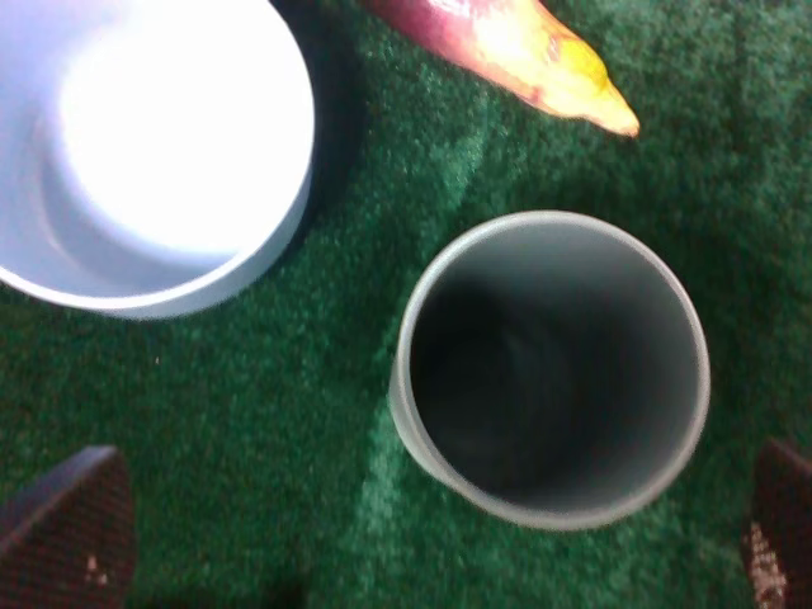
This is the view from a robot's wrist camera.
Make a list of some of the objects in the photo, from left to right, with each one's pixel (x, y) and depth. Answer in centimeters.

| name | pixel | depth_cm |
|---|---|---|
| light blue cup | [155, 155] | 27.3 |
| red yellow toy vegetable | [518, 46] | 26.3 |
| gray cup | [551, 371] | 26.1 |

